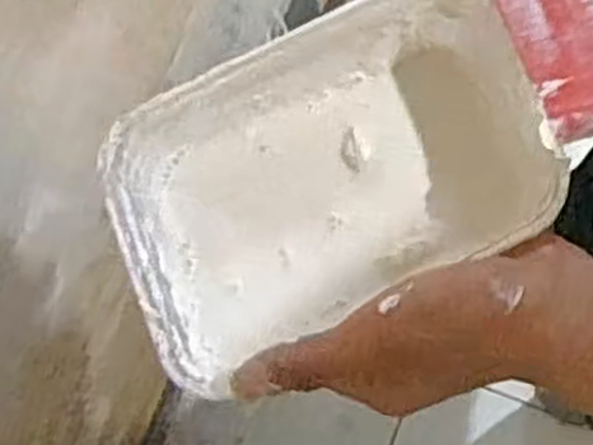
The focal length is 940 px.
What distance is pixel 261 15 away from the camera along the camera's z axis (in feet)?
3.525

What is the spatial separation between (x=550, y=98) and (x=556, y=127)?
0.012m

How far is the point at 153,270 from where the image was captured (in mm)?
381

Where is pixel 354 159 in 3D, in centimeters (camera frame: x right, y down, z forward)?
(2.5, -2.7, 39.7)

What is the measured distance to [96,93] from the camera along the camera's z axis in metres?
0.794

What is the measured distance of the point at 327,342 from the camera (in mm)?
345

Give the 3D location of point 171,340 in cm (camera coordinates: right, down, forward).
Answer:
(-4.7, 4.5, 37.6)

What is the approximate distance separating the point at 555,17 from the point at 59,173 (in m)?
0.512

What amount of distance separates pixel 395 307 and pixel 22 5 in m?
0.440

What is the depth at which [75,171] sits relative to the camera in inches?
31.30

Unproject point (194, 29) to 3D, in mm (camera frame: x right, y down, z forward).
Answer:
(-96, -185, 923)

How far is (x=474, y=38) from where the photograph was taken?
0.389 meters

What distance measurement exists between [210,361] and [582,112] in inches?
6.87

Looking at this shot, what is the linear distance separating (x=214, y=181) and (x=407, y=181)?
0.081 metres

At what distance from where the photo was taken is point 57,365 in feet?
3.119

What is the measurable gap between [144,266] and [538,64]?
17.2 cm

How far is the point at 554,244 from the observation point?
339 millimetres

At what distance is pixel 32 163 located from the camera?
74.3cm
